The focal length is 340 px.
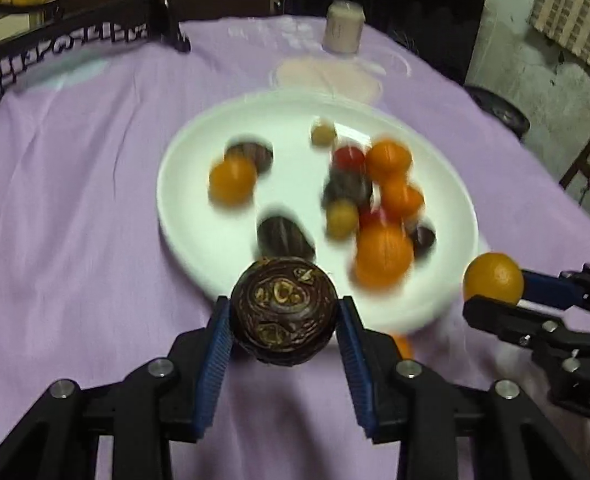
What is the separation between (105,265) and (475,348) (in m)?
0.280

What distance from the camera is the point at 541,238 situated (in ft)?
0.987

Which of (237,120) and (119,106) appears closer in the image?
(237,120)

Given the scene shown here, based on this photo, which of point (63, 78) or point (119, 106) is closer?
point (119, 106)

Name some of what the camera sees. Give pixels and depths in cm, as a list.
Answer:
- dark brown fruit [284, 310]: 11.0 cm

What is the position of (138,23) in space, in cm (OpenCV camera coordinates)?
(-26.3, -36.1, 43.6)

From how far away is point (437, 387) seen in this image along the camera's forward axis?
0.067 meters

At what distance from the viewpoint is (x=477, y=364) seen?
0.695 ft

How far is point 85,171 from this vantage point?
26.7cm

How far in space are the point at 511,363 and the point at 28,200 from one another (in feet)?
1.421

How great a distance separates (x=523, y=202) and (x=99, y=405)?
424mm

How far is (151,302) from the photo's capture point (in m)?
0.208

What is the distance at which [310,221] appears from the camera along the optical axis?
0.879 feet

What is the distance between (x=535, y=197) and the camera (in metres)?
0.342

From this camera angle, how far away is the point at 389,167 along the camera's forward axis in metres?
0.287

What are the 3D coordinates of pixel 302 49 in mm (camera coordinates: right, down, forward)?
(15, -326, 516)

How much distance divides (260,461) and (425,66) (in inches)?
25.36
